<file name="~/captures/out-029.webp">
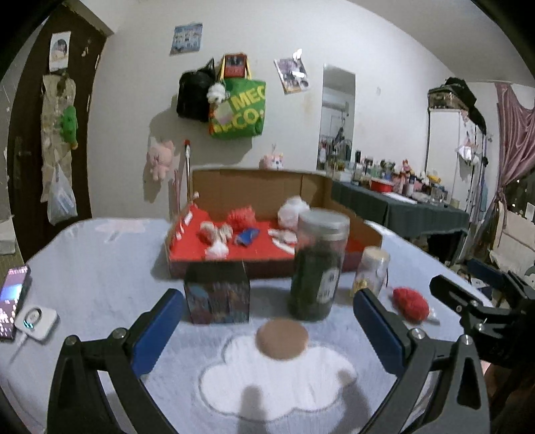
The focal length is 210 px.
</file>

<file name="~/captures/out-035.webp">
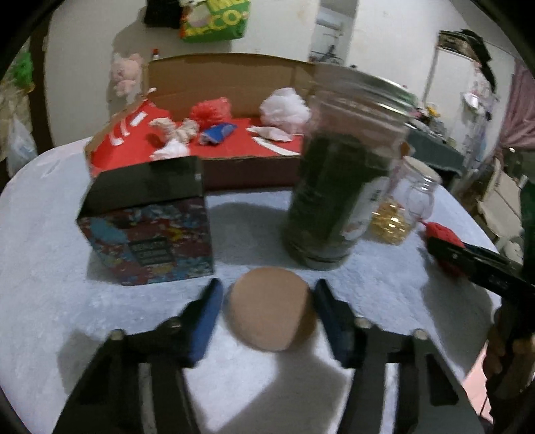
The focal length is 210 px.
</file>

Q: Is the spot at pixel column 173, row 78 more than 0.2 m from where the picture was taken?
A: yep
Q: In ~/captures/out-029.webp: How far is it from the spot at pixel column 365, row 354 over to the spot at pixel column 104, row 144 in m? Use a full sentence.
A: Taking depth into account, the spot at pixel column 365, row 354 and the spot at pixel column 104, row 144 are 1.716 m apart.
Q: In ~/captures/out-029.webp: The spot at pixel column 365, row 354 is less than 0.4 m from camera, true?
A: yep
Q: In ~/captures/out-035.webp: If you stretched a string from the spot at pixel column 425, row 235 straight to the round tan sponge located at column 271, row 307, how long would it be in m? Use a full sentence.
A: A string stretched from the spot at pixel column 425, row 235 to the round tan sponge located at column 271, row 307 would measure 0.210 m.
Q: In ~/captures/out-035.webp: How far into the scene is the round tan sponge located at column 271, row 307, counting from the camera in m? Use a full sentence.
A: The round tan sponge located at column 271, row 307 sits 0.104 m from the camera.
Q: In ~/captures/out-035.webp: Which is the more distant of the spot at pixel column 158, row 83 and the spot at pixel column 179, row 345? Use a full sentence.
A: Of the pair the spot at pixel column 158, row 83 and the spot at pixel column 179, row 345, the one farther out is the spot at pixel column 158, row 83.
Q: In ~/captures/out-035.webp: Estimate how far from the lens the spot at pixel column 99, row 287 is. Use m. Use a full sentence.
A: From the lens, the spot at pixel column 99, row 287 is about 0.102 m away.
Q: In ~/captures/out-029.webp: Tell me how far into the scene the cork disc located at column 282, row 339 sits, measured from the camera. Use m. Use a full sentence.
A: The distance between the lens and the cork disc located at column 282, row 339 is 0.191 m.
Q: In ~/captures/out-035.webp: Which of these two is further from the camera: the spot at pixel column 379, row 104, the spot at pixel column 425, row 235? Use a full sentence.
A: Of the two, the spot at pixel column 379, row 104 and the spot at pixel column 425, row 235, the farther is the spot at pixel column 425, row 235.
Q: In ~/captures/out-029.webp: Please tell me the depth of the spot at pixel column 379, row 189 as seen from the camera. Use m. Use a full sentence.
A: The estimated depth of the spot at pixel column 379, row 189 from the camera is 1.171 m.
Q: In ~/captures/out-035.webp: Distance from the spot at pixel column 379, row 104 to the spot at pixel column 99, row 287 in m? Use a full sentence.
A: As the crow flies, the spot at pixel column 99, row 287 to the spot at pixel column 379, row 104 is 0.191 m.
